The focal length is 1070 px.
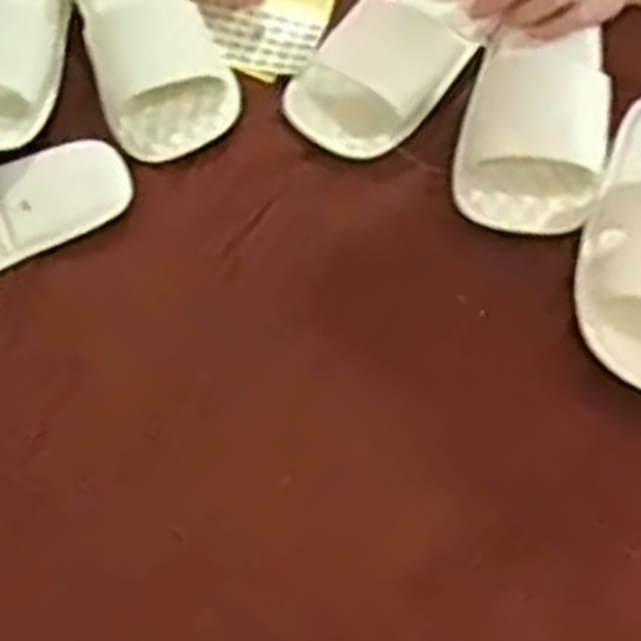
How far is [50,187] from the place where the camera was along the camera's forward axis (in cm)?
76.7

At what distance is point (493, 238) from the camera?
0.793 metres

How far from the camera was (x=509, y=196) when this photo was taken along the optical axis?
79.8cm

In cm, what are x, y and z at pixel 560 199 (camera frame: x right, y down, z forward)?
(17.1, -8.6, 80.2)

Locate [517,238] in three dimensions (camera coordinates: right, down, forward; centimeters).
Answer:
(13.8, -5.8, 79.1)

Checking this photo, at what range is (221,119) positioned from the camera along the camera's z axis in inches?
32.57

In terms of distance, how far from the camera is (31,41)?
2.709 feet

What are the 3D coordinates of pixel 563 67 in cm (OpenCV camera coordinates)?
(18.7, -19.6, 87.1)

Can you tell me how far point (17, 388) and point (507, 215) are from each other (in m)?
0.370

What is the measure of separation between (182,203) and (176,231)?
28 mm

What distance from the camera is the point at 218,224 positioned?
76.3 cm

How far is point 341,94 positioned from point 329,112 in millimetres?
18

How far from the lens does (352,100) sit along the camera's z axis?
808mm

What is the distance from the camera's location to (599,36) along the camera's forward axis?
0.906m

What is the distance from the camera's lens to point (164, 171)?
796 mm
